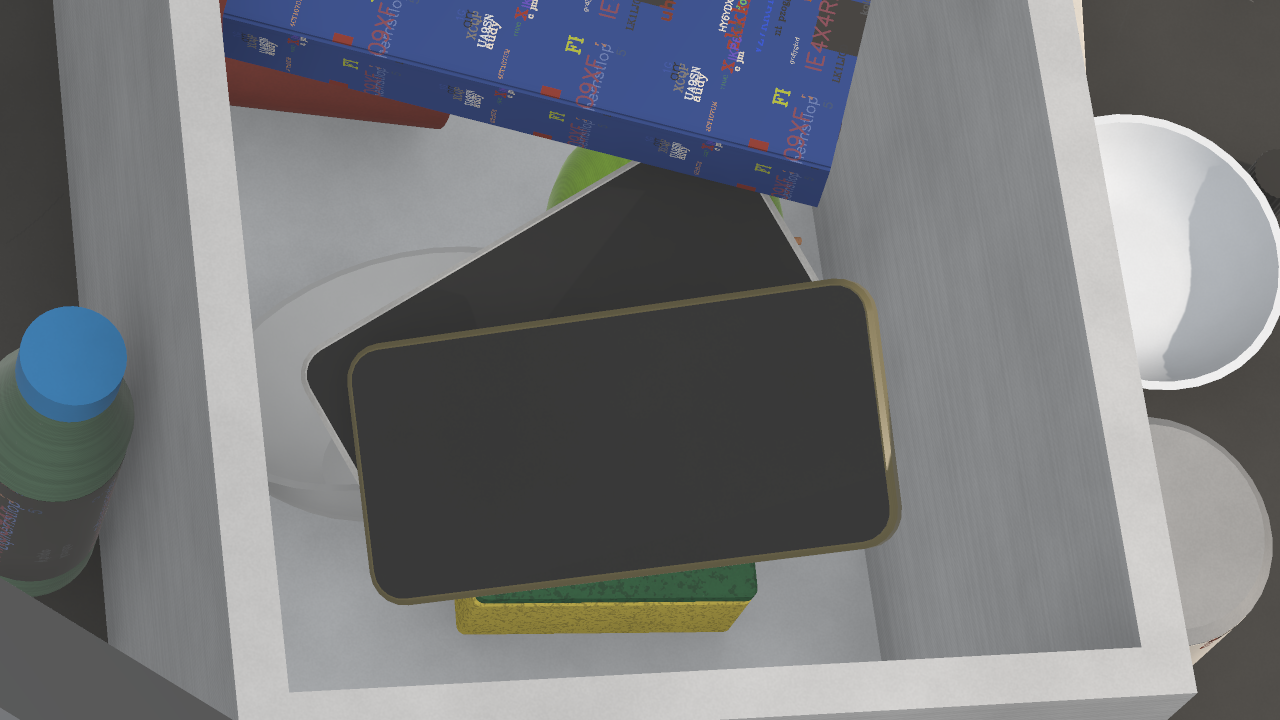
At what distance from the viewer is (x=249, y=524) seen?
111.2 centimetres

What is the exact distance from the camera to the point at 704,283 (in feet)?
4.091

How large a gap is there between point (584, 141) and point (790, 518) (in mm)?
127

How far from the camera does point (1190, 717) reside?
139.6 cm

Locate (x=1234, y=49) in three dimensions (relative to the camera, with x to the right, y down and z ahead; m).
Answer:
(0.207, -0.108, 1.497)

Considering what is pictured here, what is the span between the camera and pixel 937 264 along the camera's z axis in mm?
1310

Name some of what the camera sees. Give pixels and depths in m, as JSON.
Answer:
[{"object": "bottle", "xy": [60, 445], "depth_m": 1.219}]

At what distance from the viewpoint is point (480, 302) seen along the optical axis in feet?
4.105

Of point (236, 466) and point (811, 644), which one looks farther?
point (811, 644)

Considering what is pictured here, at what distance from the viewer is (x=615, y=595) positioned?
52.10 inches

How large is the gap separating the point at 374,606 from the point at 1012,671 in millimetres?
269

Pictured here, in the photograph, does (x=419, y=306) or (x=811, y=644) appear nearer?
(x=419, y=306)

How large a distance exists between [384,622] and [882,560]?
0.528 feet

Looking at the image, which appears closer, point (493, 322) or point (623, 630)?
point (493, 322)

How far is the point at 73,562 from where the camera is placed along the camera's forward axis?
130.7 centimetres

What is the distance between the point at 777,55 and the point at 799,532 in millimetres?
138

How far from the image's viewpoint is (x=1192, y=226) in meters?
1.460

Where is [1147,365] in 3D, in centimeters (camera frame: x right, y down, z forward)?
(16.9, 0.2, 143.2)
